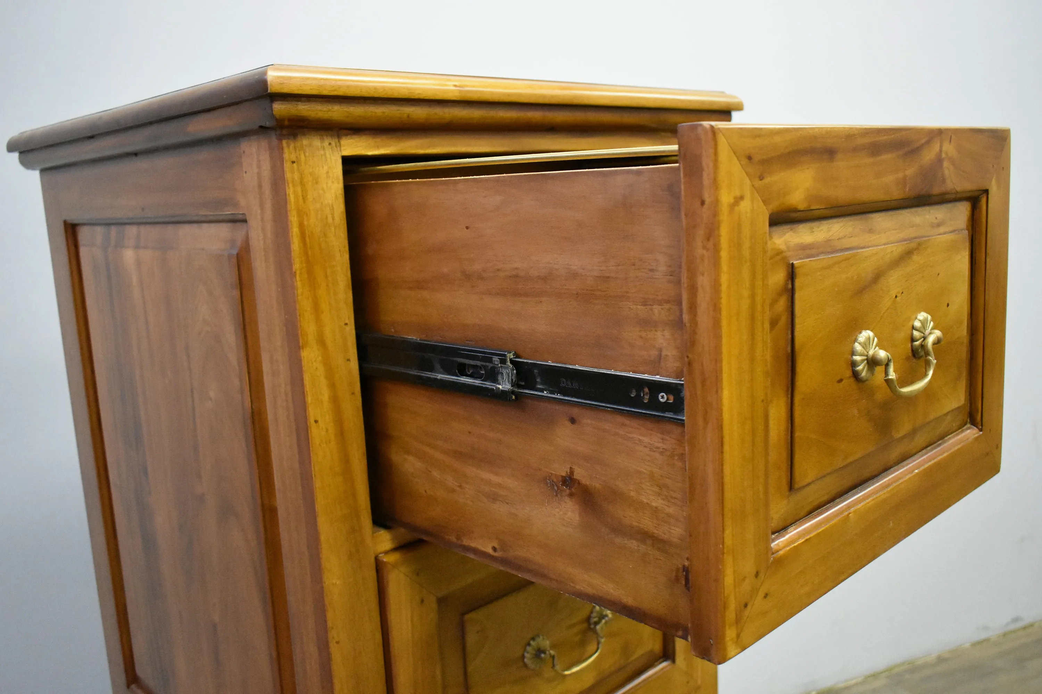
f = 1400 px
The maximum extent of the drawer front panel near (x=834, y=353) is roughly 0.393 metres.
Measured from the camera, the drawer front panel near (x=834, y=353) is 0.997 metres away.
